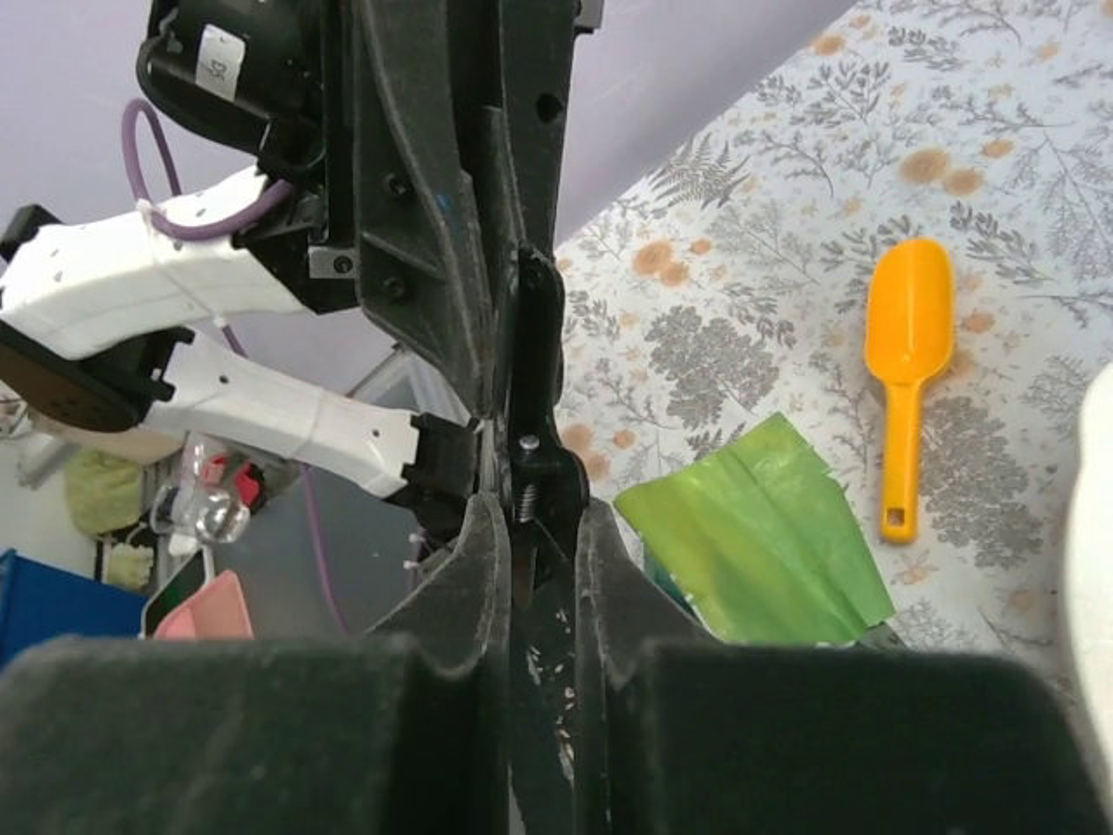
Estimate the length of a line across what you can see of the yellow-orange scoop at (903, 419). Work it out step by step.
True span: about 22.5 cm
Edges: (895, 541), (916, 241)
Span in the image = sqrt((916 - 895)^2 + (541 - 241)^2) = 301 px
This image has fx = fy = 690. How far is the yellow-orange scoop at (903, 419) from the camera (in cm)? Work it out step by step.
Depth = focal length * true span / span in the image = 690 * 22.5 / 301 = 51.6 cm
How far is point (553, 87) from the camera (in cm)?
17.9
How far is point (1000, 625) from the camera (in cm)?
43.0
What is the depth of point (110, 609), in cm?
212.3
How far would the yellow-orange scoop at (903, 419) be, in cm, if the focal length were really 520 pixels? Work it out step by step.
Depth = focal length * true span / span in the image = 520 * 22.5 / 301 = 38.9 cm
